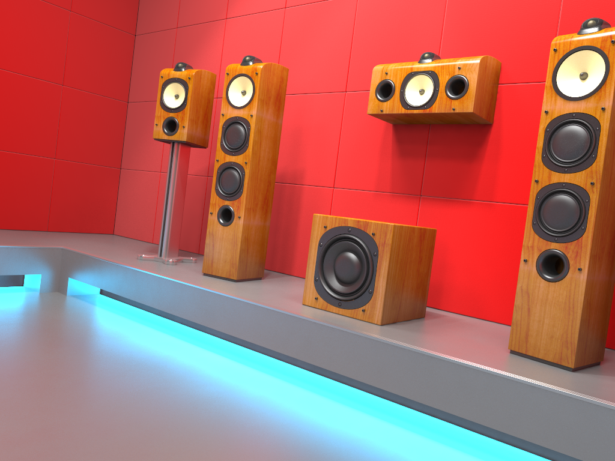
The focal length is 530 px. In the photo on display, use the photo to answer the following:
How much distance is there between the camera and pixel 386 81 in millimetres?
2335

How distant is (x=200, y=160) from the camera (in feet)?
11.3

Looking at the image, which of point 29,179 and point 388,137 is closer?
point 388,137

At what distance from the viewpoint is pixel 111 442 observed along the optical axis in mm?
1299

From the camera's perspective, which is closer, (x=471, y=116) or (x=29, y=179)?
(x=471, y=116)

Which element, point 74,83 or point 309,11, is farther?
point 74,83

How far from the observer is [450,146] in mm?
2383

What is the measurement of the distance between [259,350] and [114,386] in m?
0.71

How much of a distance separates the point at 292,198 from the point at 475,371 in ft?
5.49

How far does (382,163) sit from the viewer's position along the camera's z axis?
2.60 meters

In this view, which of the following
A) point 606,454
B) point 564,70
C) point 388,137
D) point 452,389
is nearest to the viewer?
point 606,454

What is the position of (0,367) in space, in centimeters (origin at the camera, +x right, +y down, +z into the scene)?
(-98, 44, 170)

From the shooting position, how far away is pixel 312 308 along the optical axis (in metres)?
2.04

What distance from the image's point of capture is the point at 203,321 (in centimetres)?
218

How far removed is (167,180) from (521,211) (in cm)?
175

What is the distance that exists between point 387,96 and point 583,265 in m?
1.20

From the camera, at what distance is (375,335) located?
1.68 meters

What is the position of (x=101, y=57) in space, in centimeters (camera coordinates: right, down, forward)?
(-147, -124, 380)

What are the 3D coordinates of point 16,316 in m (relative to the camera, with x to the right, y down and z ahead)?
(-1.27, 0.38, 2.33)

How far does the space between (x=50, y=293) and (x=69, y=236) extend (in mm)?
705

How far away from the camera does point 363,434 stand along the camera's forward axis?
60.3 inches

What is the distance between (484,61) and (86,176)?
113 inches

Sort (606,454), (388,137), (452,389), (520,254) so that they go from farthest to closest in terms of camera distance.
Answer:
(388,137) > (520,254) > (452,389) > (606,454)
